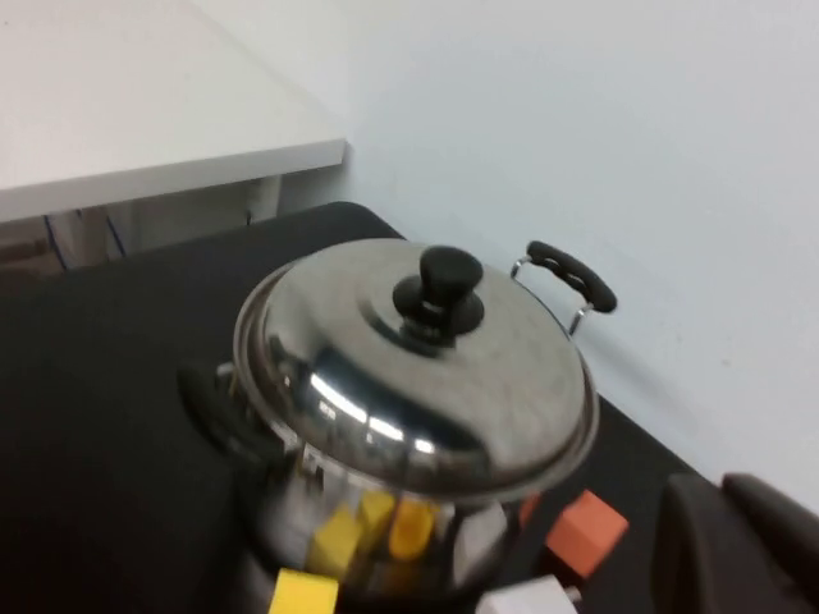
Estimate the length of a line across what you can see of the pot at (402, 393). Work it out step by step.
Physical size ≈ 20.9 cm
Edge pixels: (260, 283), (528, 494)
Apparent size = sqrt((528 - 260)^2 + (494 - 283)^2) = 341 px
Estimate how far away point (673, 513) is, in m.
0.109
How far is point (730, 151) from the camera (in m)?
0.574
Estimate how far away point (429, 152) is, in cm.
82.2
